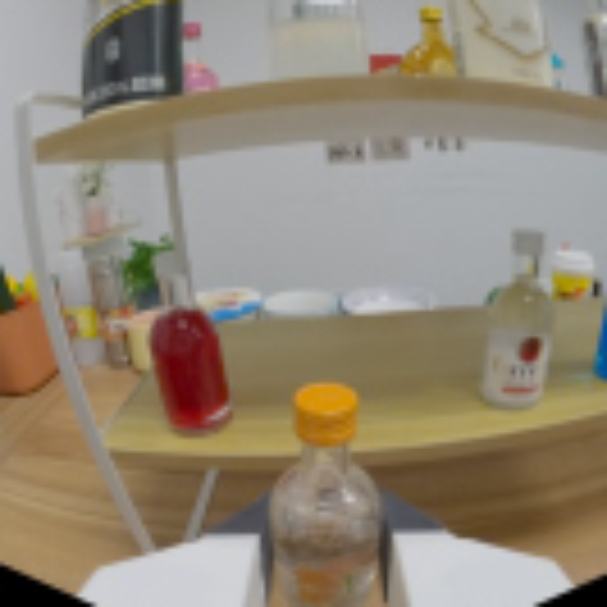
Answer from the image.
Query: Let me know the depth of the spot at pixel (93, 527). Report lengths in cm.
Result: Looks like 30.9 cm.
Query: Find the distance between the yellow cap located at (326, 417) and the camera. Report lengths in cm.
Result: Depth: 8.8 cm.
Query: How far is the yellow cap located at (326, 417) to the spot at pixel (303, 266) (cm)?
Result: About 199.0 cm apart.
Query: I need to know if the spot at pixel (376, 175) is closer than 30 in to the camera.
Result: No.
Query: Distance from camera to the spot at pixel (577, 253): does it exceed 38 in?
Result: No.
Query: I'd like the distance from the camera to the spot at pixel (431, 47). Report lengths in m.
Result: 0.238 m or so.
